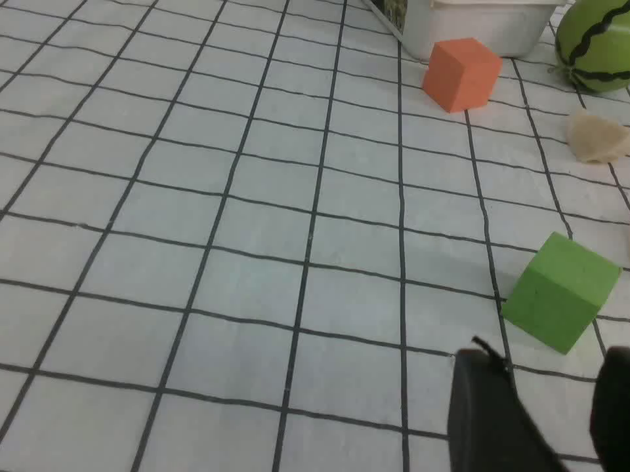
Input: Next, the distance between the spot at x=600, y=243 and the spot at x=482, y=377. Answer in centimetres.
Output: 26.7 centimetres
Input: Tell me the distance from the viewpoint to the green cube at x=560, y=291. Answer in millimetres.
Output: 254 millimetres
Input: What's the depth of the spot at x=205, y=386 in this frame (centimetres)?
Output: 22.8 centimetres
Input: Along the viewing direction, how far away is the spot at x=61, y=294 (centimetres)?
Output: 24.7 centimetres
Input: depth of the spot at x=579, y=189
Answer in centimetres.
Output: 36.5 centimetres
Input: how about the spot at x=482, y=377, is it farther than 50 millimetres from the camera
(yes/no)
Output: yes
